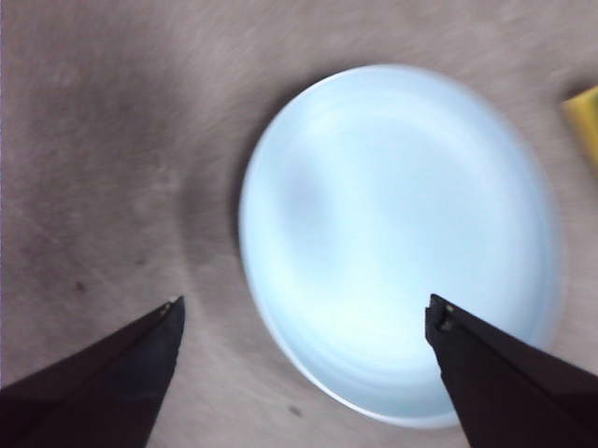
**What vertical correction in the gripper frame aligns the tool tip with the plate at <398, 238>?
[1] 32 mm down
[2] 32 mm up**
[1] 32 mm down

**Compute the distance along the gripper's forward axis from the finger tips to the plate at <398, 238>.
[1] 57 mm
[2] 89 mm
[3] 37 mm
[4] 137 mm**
[4] 137 mm

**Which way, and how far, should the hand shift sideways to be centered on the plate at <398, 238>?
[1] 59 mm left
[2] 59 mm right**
[2] 59 mm right

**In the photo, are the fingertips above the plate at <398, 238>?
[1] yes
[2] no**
[2] no

